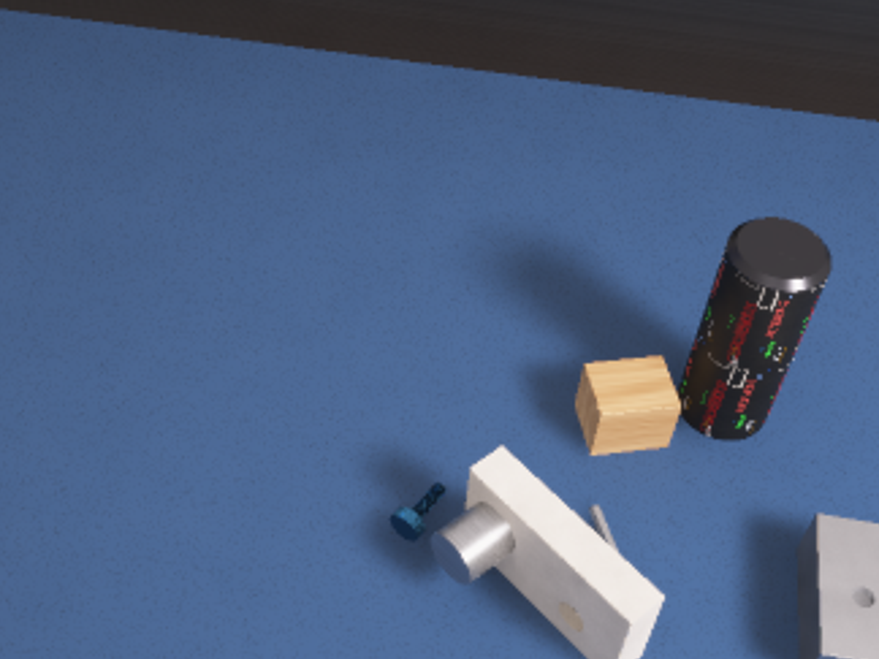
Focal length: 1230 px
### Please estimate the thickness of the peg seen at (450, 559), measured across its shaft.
31 millimeters

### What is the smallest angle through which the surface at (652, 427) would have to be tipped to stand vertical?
0 deg

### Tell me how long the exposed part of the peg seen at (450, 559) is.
31 millimeters

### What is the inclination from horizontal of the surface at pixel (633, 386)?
0 deg

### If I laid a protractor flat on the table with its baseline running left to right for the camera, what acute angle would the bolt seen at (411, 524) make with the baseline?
54 deg

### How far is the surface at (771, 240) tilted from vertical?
90 deg

